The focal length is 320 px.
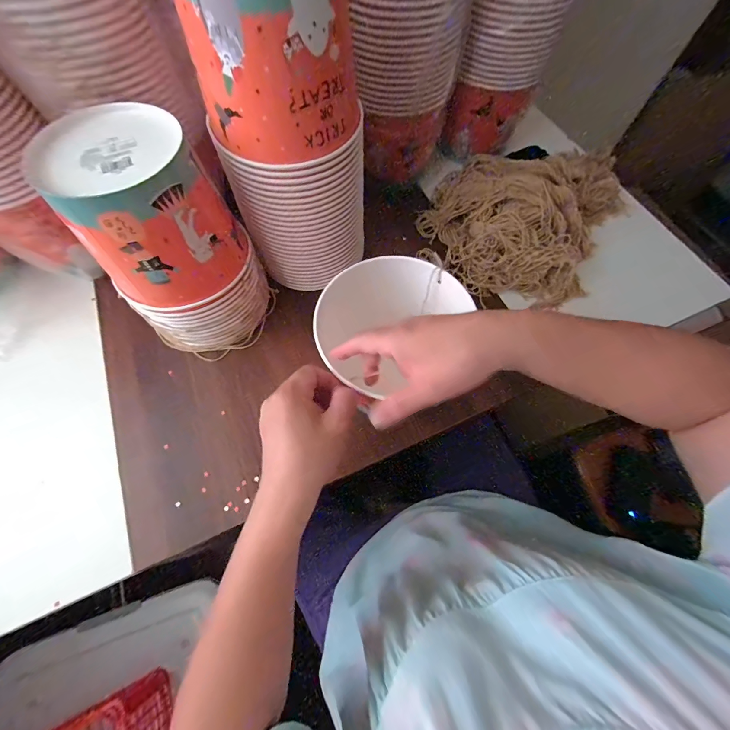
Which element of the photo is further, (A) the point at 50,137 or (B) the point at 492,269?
(B) the point at 492,269

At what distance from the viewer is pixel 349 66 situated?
0.290 m

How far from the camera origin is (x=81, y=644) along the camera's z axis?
725mm

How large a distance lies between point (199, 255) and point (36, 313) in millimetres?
381

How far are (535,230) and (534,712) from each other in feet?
1.660

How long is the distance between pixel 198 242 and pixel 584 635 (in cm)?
44.5

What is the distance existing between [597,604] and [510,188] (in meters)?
0.492

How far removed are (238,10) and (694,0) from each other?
1.931 ft

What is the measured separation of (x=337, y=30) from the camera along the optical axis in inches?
10.32

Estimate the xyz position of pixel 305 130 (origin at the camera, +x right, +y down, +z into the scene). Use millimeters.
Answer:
(-54, -217, 301)

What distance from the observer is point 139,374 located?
450mm

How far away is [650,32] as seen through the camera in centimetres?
48.3

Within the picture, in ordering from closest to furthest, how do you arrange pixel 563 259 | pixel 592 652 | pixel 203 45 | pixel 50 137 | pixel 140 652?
pixel 592 652, pixel 203 45, pixel 50 137, pixel 563 259, pixel 140 652

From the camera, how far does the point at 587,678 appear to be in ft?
0.620

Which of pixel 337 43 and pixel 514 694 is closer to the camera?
pixel 514 694

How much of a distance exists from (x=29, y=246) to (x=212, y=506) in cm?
41.8

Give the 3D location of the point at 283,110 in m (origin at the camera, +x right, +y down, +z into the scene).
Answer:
(-0.070, -0.220, 0.281)

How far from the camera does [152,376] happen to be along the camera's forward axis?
0.450 metres

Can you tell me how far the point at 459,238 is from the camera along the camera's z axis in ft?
1.662

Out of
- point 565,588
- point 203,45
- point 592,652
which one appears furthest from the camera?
point 203,45

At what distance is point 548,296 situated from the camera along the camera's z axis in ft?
1.636

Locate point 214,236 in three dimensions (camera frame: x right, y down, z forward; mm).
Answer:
(-159, -136, 346)

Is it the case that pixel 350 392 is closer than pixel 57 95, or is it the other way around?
pixel 350 392
